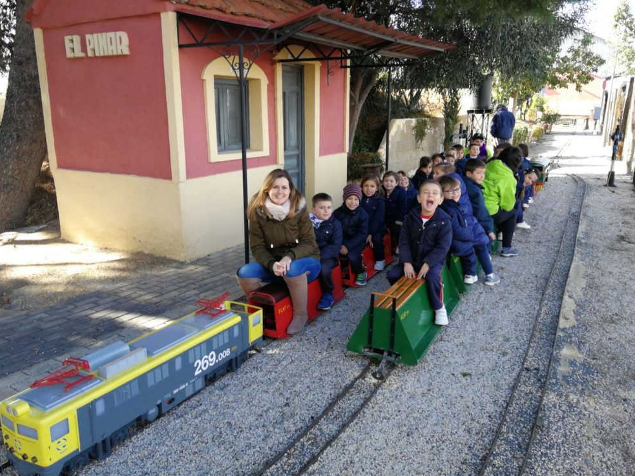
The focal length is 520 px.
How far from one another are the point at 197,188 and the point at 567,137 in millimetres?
37337

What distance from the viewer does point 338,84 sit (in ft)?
38.3

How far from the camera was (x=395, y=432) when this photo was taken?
404 cm

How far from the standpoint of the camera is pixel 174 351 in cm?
407

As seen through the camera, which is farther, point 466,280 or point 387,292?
point 466,280

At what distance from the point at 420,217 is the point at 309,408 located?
254 cm

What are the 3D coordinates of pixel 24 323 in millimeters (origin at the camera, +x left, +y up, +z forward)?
(3302, -967, 5822)

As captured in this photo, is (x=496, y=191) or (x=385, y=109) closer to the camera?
(x=496, y=191)

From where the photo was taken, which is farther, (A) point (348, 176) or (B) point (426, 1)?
(A) point (348, 176)

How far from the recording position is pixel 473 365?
509 cm

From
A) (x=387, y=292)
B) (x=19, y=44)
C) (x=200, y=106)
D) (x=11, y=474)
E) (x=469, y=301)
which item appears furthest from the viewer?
(x=19, y=44)

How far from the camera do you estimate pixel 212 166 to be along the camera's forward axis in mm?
8441

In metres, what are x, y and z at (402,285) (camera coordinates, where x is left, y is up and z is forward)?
(-0.90, -0.50, 5.48)

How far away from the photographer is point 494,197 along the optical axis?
8191 millimetres

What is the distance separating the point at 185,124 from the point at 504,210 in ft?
17.0

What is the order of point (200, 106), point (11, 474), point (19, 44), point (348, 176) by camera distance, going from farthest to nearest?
point (348, 176)
point (19, 44)
point (200, 106)
point (11, 474)

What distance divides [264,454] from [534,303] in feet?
14.3

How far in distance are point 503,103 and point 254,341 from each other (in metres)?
25.5

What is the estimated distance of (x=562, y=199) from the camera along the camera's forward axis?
44.7ft

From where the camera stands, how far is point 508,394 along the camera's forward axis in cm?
458

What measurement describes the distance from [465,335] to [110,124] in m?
6.34

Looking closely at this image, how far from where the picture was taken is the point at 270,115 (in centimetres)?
959

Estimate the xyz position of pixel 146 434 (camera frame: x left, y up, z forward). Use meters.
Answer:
(1.31, -1.51, 3.99)
